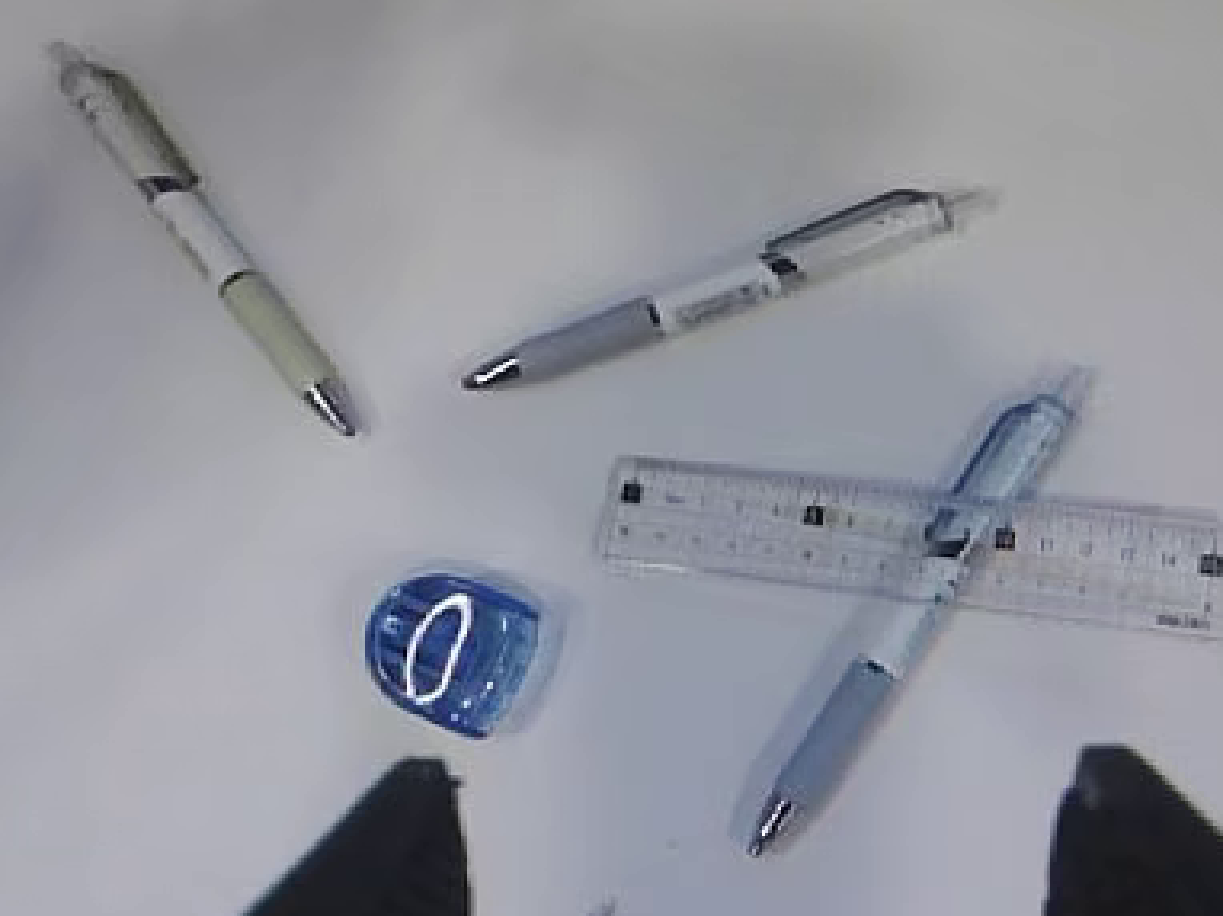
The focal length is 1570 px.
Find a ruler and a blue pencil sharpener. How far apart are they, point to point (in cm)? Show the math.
Ruler: at (1099, 562), depth: about 39.4 cm
Blue pencil sharpener: at (453, 642), depth: about 39.3 cm
Offset across the image: about 16.3 cm
Depth offset = 39.4 - 39.3 = 0.1 cm
Total distance = sqrt(offset across the image^2 + depth offset^2) = sqrt(16.3^2 + 0.1^2) = 16.3 cm
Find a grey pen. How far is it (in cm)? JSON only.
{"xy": [104, 94], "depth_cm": 44.7}
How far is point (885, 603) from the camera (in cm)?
39.8
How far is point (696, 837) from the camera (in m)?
0.395
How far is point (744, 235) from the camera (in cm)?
43.0
